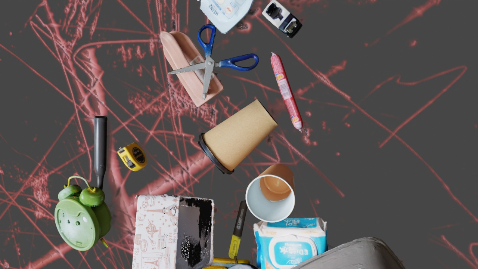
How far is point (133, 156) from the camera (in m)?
0.673
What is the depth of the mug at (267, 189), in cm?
59.4
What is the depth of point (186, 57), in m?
0.594
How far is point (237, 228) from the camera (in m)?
0.673
